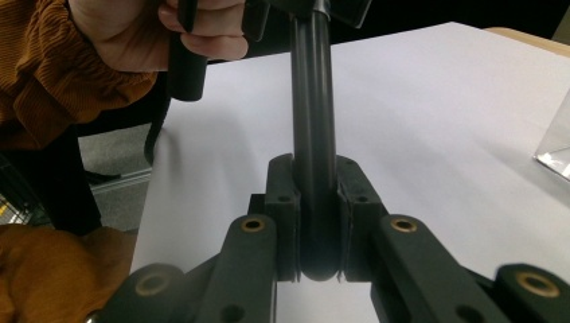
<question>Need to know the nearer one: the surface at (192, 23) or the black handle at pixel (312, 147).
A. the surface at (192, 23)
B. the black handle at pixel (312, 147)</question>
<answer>B.</answer>
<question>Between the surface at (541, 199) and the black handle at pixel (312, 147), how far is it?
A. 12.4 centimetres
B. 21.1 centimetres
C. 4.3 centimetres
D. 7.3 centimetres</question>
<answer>B.</answer>
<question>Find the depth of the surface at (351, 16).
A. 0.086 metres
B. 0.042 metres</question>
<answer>A.</answer>
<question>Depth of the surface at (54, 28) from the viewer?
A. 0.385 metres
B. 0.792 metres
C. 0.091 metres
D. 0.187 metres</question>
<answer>D.</answer>
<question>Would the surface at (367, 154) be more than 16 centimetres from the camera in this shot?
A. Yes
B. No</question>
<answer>A.</answer>
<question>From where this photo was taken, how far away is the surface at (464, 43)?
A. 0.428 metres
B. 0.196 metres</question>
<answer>A.</answer>
